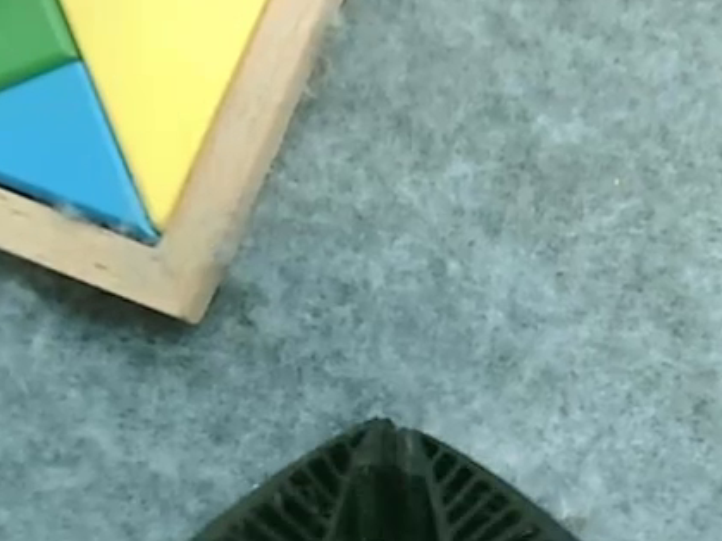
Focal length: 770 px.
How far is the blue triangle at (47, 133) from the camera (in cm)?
13.0
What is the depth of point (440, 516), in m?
0.10
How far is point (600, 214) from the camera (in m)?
0.14
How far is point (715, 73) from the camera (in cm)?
14.8
